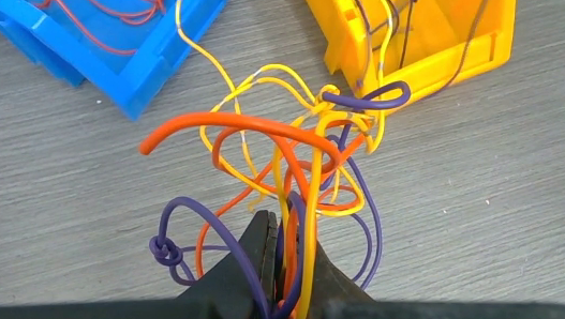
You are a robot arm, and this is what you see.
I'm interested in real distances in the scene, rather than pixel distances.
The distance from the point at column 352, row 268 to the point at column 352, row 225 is 0.030 meters.
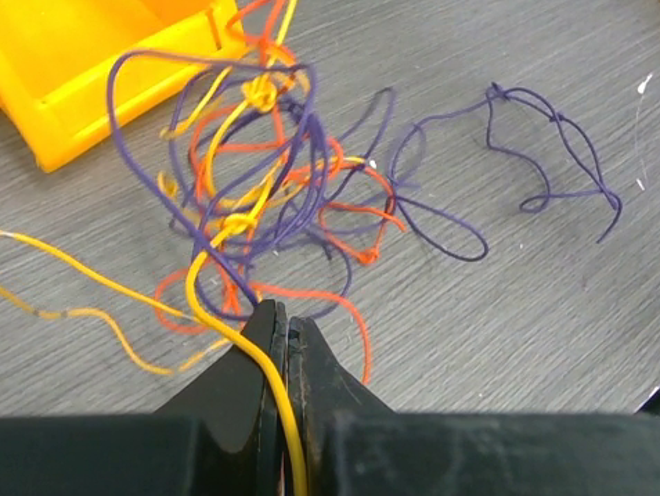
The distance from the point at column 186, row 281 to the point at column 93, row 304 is 0.042 meters.
